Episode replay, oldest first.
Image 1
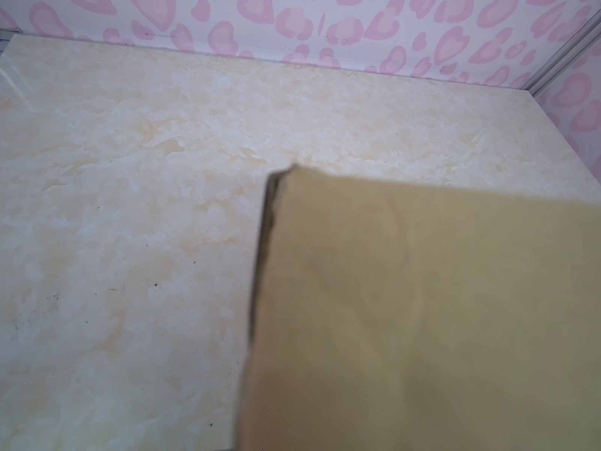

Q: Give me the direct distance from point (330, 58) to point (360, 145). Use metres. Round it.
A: 0.24m
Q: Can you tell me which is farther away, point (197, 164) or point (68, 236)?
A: point (197, 164)
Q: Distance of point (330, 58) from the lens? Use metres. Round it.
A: 0.56m
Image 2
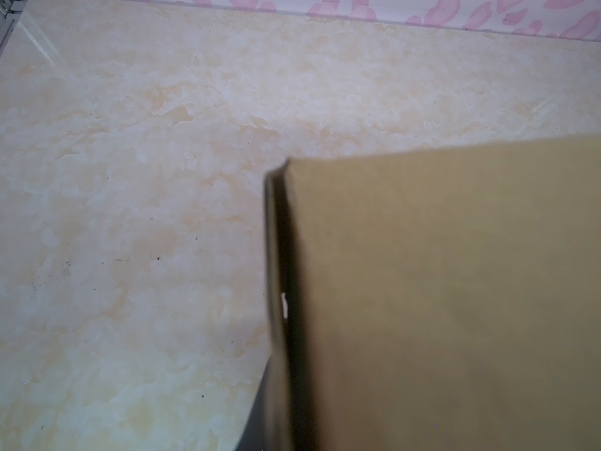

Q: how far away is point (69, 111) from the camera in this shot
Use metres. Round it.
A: 0.33m
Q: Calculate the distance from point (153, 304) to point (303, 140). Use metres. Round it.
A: 0.28m
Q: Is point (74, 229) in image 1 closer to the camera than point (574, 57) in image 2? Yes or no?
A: yes
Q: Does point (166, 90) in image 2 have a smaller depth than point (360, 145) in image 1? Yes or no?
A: yes
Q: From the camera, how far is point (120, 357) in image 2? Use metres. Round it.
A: 0.25m
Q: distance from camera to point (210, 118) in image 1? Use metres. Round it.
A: 0.41m
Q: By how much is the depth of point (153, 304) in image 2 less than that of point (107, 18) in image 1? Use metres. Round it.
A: 0.16m
